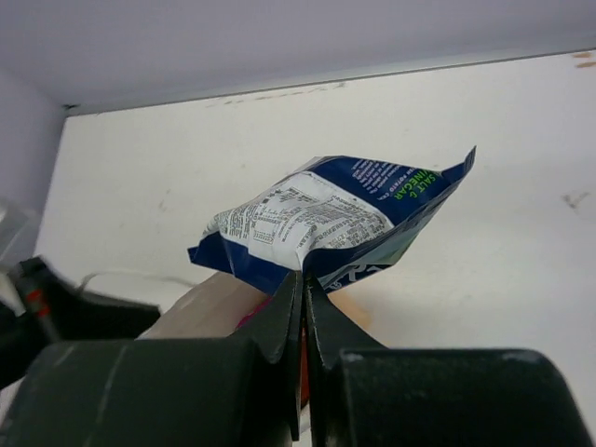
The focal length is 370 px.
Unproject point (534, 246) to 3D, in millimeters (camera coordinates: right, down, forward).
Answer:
(338, 25, 537)

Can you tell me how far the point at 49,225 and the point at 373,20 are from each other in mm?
771

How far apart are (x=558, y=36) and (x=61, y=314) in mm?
793

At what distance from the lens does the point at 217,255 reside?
21.4 centimetres

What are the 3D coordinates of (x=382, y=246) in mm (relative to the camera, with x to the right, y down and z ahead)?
(34, 7, 163)

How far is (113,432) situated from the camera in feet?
0.096

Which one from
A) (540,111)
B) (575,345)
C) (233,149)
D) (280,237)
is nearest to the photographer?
(280,237)

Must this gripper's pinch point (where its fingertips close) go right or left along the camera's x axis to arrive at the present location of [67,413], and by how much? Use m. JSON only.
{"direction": "left", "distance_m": 0.018}

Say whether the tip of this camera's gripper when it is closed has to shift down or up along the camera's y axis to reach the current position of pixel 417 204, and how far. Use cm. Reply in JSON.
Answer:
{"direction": "up", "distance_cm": 2.9}

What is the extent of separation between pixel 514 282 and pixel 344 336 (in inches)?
21.23

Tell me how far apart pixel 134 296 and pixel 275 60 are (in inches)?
20.50

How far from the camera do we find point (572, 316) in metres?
0.501

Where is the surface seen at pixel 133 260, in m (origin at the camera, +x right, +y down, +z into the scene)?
(-0.332, 0.060, 0.705)

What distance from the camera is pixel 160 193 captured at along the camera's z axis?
28.84 inches

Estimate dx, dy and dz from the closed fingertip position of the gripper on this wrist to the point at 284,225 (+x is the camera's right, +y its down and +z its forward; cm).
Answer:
(-0.8, -1.9, 1.4)

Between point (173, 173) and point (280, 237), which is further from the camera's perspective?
point (173, 173)

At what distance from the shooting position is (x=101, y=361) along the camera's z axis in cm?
3.3

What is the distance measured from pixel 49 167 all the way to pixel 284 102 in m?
0.607

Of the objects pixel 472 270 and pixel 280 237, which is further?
pixel 472 270

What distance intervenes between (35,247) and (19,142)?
24.1 cm

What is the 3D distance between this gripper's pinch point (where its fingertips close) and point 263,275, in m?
0.031

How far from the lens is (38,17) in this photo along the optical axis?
0.626 meters

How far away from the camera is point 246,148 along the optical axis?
2.333ft

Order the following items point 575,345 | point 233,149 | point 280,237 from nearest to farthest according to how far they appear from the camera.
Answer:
point 280,237 → point 575,345 → point 233,149

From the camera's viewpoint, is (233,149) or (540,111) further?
(233,149)

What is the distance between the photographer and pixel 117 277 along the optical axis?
70.4 centimetres

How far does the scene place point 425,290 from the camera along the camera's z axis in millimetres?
558
